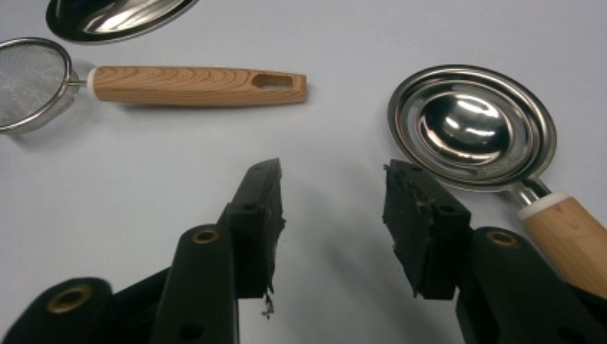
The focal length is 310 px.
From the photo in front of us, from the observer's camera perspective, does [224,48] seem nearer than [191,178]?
No

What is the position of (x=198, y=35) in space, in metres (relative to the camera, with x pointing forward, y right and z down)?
(0.228, -0.077, -0.100)

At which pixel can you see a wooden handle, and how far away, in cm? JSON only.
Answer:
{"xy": [196, 86], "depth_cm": 17.2}

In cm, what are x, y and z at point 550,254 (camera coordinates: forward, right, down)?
(11.4, 9.1, 3.0)

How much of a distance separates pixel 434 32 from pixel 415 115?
0.080 m

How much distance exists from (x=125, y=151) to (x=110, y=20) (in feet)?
0.445

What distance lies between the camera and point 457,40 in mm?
191

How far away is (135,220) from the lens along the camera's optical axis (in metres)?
0.157

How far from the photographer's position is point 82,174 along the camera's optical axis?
17.6cm

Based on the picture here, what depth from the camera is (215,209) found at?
0.154 metres

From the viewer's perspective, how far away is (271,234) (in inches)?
3.29

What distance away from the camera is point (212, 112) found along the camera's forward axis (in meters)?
0.187

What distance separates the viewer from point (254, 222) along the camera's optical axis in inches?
2.94

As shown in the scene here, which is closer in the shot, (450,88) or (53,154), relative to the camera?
(450,88)

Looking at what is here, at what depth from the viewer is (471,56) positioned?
7.23 inches

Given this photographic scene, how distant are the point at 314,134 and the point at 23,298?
16.0cm

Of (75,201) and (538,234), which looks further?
(75,201)

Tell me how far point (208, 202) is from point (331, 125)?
0.077 meters
